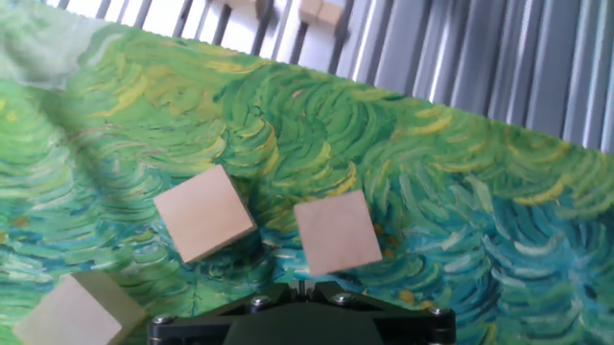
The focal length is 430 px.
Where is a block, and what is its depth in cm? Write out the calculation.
Position in the image: (333, 218)
Edges: (329, 198), (346, 268)
Size in the image = √((346 - 329)² + (268 - 198)²) = 72 px
True size ≈ 5.7 cm
Distance from the camera = focal length × true size / size in the image = 430 × 5.7 / 72 = 34.0 cm
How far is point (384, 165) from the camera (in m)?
0.419
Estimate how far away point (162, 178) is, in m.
0.407
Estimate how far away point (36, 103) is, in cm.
41.4
